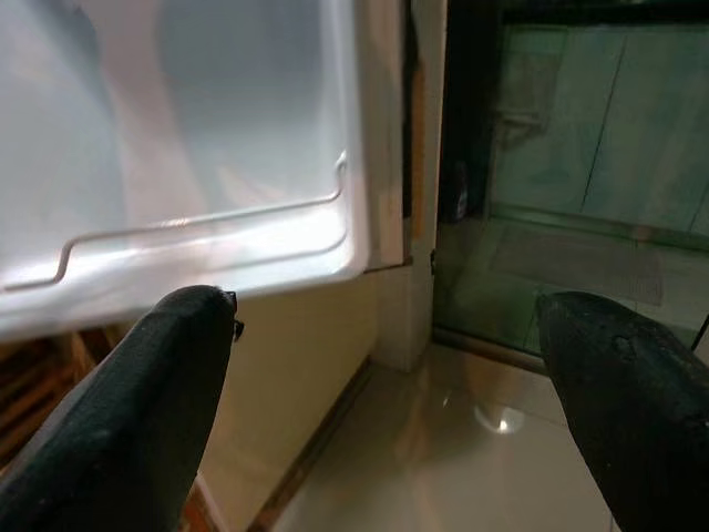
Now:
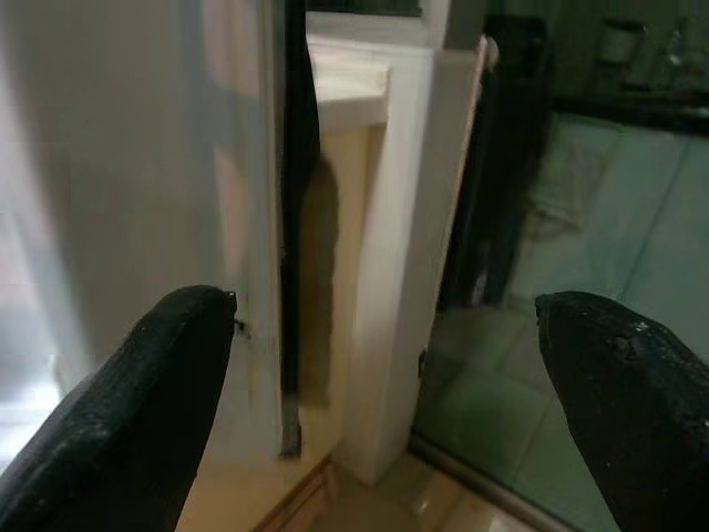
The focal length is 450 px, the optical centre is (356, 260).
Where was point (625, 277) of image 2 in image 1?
[587, 160]
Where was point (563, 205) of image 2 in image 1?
[526, 108]
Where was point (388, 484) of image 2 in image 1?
[420, 372]
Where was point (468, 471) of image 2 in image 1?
[483, 349]
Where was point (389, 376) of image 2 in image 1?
[408, 277]
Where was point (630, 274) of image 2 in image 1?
[591, 156]
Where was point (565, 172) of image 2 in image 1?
[524, 78]
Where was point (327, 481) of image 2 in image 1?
[371, 378]
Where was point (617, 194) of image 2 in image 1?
[570, 89]
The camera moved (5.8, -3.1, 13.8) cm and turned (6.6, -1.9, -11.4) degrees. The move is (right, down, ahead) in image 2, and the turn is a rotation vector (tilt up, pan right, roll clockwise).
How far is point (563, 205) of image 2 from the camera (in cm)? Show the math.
Same point in image 1: (526, 108)
Lens distortion: small
With the camera's turn undone = (526, 108) rotated by (-6.6, 1.9, 11.4) degrees = (560, 199)
Parallax in y = 199 − 205 = -6 px, too small to triangulate
Depth by eye ≈ 84.6 cm
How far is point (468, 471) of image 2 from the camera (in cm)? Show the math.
Same point in image 1: (483, 349)
Lens distortion: small
With the camera's turn undone = (483, 349) rotated by (-6.6, 1.9, 11.4) degrees = (477, 431)
Parallax in y = 431 − 471 = -40 px
Pixels from centre = 431 − 260 = 171 px
Depth = (focal length × move down − pixels from centre × move ahead) ÷ parallax = (450 × (-3.1) − 171 × 13.8) ÷ (-40) = (-1395 − 2359.8) ÷ (-40) = -3754.8 ÷ (-40) = 93.9 cm
